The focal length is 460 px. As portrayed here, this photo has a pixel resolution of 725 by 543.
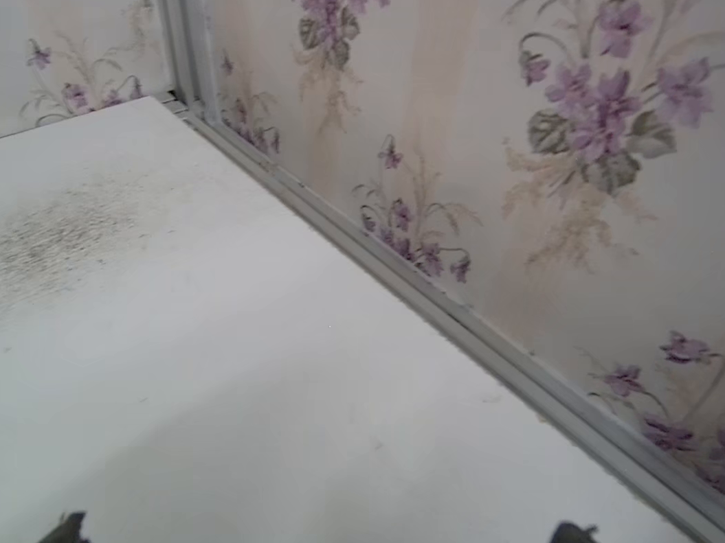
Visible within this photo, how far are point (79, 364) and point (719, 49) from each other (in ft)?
1.09

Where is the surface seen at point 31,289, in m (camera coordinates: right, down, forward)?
(-0.218, 0.011, 0.277)

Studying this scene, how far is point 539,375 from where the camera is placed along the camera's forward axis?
293 millimetres

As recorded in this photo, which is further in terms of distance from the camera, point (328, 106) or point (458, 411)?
point (328, 106)

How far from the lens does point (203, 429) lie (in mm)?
223

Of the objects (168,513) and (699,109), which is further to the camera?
(699,109)

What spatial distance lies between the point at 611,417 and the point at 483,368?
0.09m

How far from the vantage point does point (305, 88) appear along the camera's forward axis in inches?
15.82

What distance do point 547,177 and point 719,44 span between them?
0.287ft

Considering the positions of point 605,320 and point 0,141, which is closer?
point 605,320

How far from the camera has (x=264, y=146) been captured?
481 millimetres

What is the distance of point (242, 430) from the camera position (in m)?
0.23

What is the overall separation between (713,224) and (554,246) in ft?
0.24

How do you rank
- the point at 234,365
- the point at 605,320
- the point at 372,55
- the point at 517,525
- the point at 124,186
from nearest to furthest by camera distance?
the point at 517,525
the point at 234,365
the point at 605,320
the point at 372,55
the point at 124,186

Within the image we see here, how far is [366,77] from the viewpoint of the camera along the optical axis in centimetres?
34.9

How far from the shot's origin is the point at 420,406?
25.3cm

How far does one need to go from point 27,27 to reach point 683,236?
519 millimetres

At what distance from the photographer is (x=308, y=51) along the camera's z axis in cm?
38.2

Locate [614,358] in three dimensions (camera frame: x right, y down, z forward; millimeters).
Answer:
(144, 48, 292)

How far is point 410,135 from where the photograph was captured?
339mm

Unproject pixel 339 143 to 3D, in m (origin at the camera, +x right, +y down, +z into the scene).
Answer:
(-0.022, -0.101, 0.396)

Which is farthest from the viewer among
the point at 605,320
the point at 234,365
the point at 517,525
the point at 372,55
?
the point at 372,55

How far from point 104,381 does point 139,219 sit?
14.6 cm
